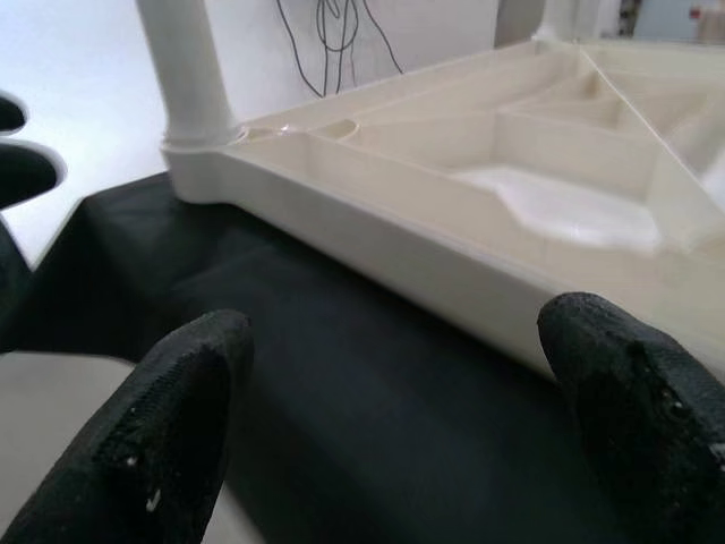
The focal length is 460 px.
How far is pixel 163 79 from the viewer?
274 millimetres

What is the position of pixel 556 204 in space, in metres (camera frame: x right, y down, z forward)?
(0.123, -0.041, 0.289)

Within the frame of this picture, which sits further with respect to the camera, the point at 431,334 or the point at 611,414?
the point at 431,334

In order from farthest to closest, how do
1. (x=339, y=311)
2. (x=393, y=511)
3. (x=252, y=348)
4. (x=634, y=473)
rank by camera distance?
(x=339, y=311)
(x=393, y=511)
(x=252, y=348)
(x=634, y=473)

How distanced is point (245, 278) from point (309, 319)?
0.174 ft

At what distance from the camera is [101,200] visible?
333mm

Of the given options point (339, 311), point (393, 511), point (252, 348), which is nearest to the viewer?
point (252, 348)

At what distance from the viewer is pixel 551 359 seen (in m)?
0.10

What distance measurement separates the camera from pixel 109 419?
6.2 centimetres

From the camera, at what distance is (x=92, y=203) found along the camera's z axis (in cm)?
32.7

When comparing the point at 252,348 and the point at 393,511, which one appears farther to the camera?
the point at 393,511

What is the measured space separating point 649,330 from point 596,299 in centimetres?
1.6

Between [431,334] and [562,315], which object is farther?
[431,334]

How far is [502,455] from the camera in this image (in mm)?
155

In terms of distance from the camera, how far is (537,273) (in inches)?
6.45

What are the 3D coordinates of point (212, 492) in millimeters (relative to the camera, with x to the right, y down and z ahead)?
(-26, 39, 79)

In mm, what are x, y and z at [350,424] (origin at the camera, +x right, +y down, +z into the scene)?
(-4, 59, 173)

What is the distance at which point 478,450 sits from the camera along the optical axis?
158mm

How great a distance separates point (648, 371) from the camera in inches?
2.62

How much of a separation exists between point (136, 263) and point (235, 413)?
22.0 cm

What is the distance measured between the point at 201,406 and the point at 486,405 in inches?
4.95
